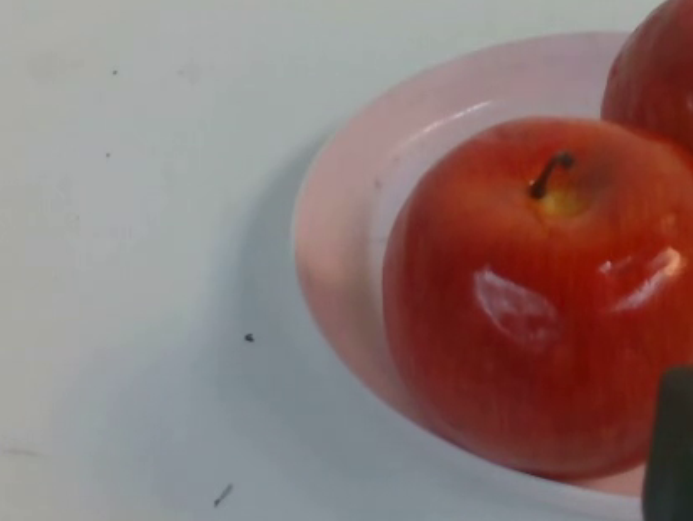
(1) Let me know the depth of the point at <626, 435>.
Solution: It's about 20.9 centimetres away.
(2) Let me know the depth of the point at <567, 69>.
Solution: It's about 35.3 centimetres away.
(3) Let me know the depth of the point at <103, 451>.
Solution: It's about 26.6 centimetres away.
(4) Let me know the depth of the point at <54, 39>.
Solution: It's about 41.7 centimetres away.
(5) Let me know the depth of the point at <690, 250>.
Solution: It's about 20.4 centimetres away.
